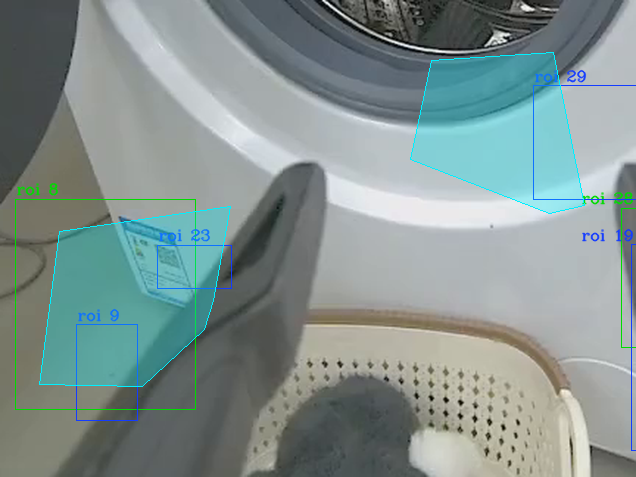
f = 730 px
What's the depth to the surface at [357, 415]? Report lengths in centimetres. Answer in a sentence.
I'd say 58.2cm.
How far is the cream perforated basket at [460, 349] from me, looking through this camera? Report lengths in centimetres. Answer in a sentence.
It's about 57.9cm away.
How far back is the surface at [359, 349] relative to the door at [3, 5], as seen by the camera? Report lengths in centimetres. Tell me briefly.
Roughly 12.1cm farther from the camera.
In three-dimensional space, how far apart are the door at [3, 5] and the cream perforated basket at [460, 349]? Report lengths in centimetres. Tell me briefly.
Around 40.5cm.
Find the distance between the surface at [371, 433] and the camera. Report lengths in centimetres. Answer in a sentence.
The depth is 56.7cm.
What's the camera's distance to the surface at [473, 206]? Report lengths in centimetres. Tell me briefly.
51.5cm from the camera.
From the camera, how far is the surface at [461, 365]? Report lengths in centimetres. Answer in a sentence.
It's about 58.5cm away.
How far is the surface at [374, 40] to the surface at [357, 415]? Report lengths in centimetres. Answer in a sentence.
I'd say 29.4cm.
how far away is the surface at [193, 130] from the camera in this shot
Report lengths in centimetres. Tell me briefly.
Estimated at 60.4cm.
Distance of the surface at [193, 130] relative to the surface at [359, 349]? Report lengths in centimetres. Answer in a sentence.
That's roughly 22.4cm.
